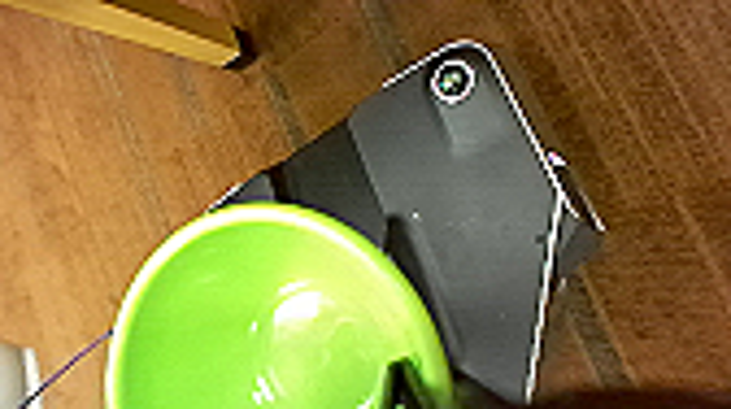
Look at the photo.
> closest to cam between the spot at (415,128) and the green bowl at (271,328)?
the green bowl at (271,328)
